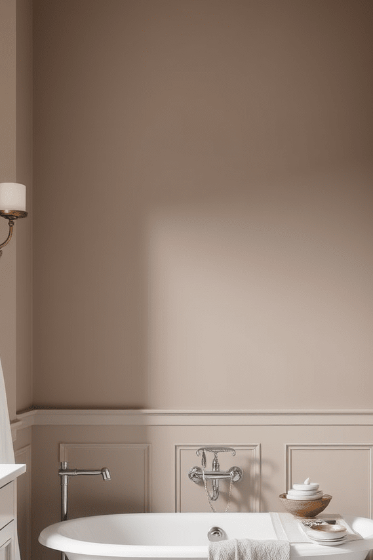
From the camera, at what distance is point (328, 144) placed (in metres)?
3.82

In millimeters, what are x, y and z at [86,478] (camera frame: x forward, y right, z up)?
(3719, -479, -951)

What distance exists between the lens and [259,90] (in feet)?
12.7

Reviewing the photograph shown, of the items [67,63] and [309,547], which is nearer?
[309,547]

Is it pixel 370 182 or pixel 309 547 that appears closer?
pixel 309 547

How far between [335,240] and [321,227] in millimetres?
94

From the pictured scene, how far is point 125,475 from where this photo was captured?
3715 millimetres

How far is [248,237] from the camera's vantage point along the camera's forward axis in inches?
149

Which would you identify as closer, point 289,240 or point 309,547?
point 309,547

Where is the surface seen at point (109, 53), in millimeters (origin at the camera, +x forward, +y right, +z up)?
(3929, -363, 1081)

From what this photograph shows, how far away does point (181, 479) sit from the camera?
3.70 m

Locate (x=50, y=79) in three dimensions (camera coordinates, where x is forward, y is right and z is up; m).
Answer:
(3.93, -0.65, 0.96)

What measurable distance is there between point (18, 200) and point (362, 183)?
168cm

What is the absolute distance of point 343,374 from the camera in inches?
146

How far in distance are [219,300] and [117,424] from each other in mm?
774

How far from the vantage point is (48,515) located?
3.73 meters

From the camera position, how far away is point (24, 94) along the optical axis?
3805 mm

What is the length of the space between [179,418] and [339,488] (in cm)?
84

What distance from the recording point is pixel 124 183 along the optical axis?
12.7 ft

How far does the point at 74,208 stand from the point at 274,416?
1389mm

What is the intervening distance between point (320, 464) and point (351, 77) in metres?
1.87
